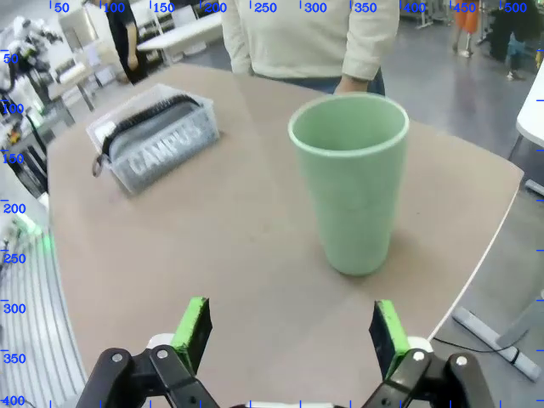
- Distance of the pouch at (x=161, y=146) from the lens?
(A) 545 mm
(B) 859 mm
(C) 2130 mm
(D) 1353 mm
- (A)
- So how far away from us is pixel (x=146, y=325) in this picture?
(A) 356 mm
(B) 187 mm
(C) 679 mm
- (A)
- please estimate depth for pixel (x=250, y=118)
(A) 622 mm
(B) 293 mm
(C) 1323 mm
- (A)
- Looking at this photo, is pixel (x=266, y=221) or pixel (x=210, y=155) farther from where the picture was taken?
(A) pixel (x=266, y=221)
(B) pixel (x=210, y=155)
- (B)
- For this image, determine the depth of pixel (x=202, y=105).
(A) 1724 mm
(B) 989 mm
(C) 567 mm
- (C)
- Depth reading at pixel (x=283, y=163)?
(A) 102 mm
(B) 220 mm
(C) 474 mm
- (C)
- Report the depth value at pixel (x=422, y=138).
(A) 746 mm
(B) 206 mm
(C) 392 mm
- (C)
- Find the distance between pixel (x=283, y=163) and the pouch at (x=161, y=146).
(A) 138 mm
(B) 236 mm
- (B)
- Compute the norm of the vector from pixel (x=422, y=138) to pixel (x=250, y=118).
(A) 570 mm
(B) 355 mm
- (B)
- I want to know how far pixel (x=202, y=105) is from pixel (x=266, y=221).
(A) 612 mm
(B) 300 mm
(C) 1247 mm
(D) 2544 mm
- (B)
